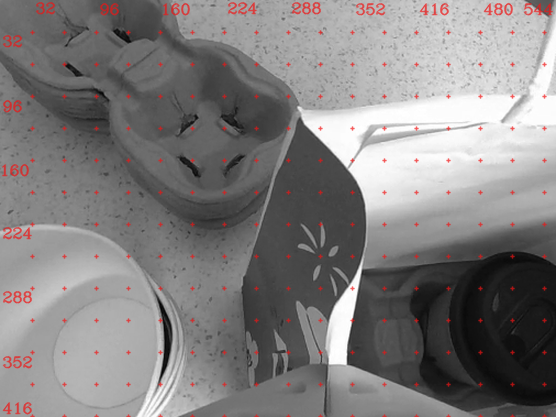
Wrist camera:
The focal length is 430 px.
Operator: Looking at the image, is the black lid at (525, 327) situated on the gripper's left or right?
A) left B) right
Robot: B) right
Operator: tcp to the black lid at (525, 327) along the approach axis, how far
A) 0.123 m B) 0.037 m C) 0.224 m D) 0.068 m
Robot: A) 0.123 m
